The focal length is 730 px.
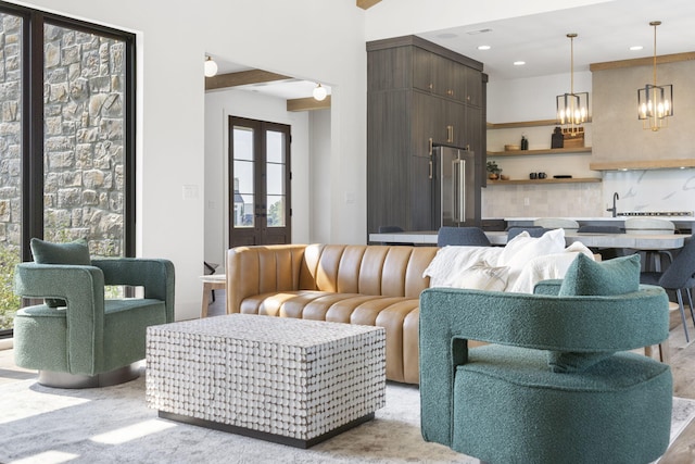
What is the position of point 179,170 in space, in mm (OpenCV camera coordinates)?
(-1390, -513, 6016)

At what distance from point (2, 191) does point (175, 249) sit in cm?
144

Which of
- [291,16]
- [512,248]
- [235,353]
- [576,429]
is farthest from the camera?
[291,16]

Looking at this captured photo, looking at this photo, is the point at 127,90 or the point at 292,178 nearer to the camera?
the point at 127,90

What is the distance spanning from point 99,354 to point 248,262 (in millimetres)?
1140

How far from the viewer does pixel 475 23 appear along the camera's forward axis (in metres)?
7.73

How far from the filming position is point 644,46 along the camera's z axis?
8.70 m

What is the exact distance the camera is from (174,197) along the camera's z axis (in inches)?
234

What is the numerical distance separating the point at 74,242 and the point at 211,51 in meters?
2.75

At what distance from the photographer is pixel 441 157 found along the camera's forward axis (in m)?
8.67

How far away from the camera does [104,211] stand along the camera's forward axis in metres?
5.62

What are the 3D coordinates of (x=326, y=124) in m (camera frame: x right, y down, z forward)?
(-0.34, -1.74, 11.73)

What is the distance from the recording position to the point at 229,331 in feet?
10.1

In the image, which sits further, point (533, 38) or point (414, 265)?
point (533, 38)

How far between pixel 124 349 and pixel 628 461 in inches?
102

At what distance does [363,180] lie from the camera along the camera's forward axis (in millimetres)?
8539

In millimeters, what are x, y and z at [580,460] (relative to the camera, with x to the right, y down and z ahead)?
(686, 672, 2139)

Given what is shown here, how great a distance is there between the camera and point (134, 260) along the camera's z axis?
4.21m

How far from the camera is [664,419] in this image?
2355 mm

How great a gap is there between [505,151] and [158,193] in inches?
245

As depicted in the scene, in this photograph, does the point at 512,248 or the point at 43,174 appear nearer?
the point at 512,248

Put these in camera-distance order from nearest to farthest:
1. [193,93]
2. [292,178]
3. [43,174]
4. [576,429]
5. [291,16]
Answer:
[576,429], [43,174], [193,93], [291,16], [292,178]

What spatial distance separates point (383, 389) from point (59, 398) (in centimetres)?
161
